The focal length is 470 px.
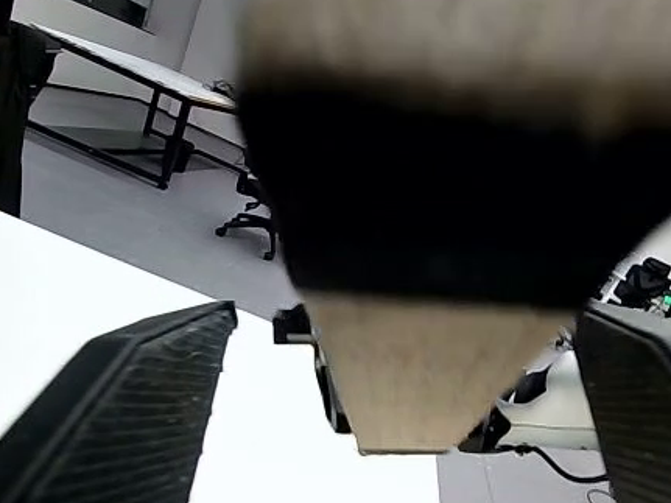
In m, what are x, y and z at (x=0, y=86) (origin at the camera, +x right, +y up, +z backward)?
(-0.708, 0.348, -1.112)

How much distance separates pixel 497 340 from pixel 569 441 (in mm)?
276

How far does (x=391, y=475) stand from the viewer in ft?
1.534

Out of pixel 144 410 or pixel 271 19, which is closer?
pixel 271 19

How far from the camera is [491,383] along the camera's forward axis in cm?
9.4

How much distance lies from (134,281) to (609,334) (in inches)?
25.52

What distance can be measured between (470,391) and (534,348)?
0.090 ft

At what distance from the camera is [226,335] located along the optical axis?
3.85 inches

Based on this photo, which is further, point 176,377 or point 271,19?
point 176,377

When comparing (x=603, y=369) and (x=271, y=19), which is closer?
(x=271, y=19)

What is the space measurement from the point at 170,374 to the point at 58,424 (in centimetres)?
2.0

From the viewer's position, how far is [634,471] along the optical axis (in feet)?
0.213

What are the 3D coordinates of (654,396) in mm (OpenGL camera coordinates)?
(45, -20, -61)

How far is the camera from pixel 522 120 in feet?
0.127

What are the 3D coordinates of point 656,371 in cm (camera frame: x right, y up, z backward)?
(4.5, -1.7, -6.1)

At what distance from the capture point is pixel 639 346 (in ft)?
0.214

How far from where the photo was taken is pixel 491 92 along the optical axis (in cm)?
3.7

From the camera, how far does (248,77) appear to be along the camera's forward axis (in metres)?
0.039

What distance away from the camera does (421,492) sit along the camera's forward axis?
1.501 feet

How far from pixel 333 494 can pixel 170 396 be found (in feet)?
1.305
